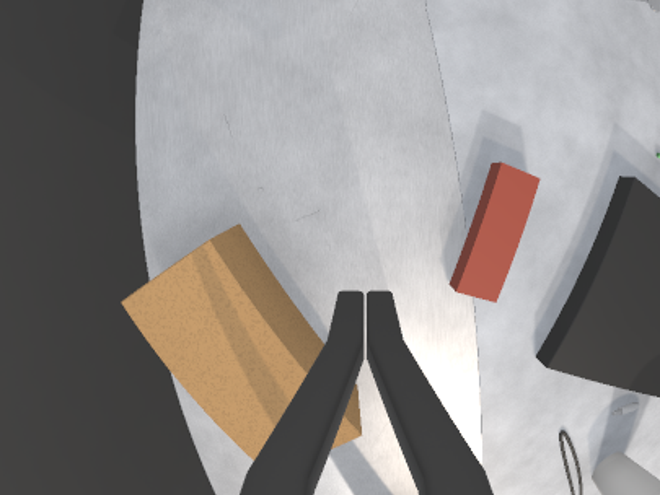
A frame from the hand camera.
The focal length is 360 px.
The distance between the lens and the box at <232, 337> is 19.9cm.
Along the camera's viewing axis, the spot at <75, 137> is 22.6cm out.
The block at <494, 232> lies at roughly 22.5cm from the camera.
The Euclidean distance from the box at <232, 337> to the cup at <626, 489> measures 43.3cm.
